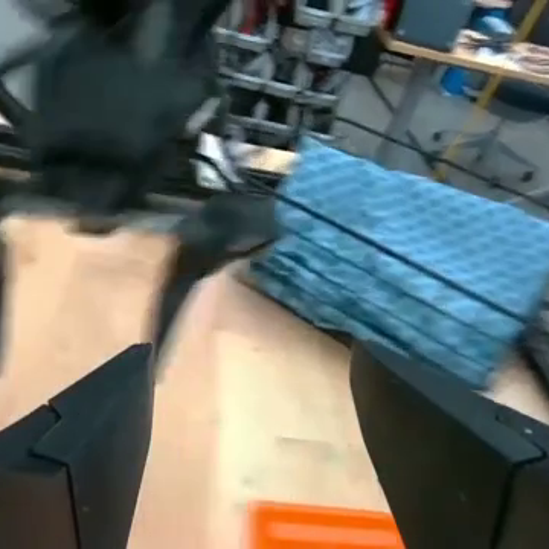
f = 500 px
How far is the orange tray @ 287,526 displaced sideways from the gripper fingers?
(A) right 3.4 centimetres
(B) left 3.4 centimetres
(A)
Tell me which way, left or right, the TCP should go for the teal patterned cloth @ 473,238.
(A) right
(B) left
(A)
In the wrist cam view, is the orange tray @ 287,526 up or down from where the gripper points, and by how much?
(A) up 16.0 centimetres
(B) down 16.0 centimetres
(B)
At what distance from the camera does the orange tray @ 287,526 appear?
(A) 18.0 centimetres
(B) 26.0 centimetres
(C) 37.6 centimetres
(B)
What's the remaining forward stroke to the teal patterned cloth @ 473,238?
(A) 34.9 centimetres
(B) 54.6 centimetres
(C) 85.3 centimetres
(D) 133.4 centimetres
(A)
